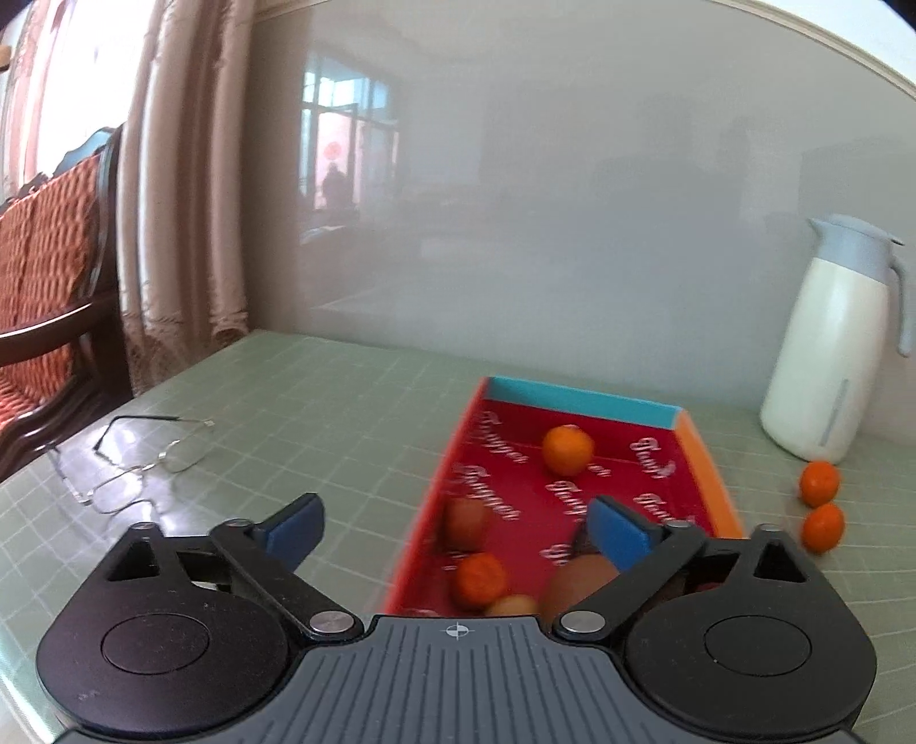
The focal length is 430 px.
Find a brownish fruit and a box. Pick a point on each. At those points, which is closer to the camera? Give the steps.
Brownish fruit: at (465, 518), depth: about 23.0 cm
Box: at (653, 463), depth: about 33.5 cm
Depths: 23.0 < 33.5
Closer to the camera: brownish fruit
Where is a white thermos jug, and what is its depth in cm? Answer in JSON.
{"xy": [822, 383], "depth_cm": 31.7}
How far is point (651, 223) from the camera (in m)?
0.43
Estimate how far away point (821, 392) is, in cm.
31.9
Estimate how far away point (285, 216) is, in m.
0.55
